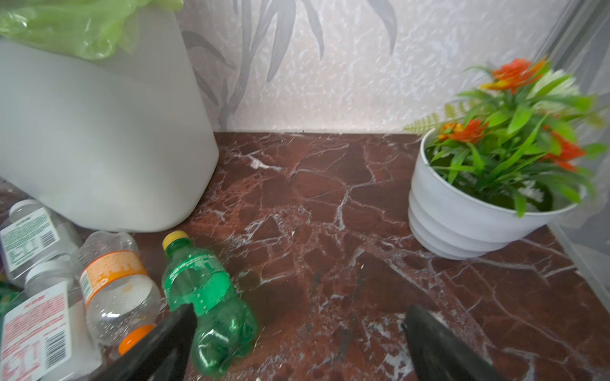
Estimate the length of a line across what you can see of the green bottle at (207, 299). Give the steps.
Actual size ≈ 15.4 cm
Opposite edges: (178, 231), (232, 359)
Size in the image = √((232 - 178)² + (359 - 231)²) = 139 px
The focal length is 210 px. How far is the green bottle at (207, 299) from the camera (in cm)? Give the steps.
Depth = focal length × actual size / size in the image = 210 × 15.4 / 139 = 23.3 cm
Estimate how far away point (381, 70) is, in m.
0.404
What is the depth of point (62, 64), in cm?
16.0
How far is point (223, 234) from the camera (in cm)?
31.9
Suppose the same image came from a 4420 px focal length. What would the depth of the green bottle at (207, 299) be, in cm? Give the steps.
Depth = focal length × actual size / size in the image = 4420 × 15.4 / 139 = 489.7 cm
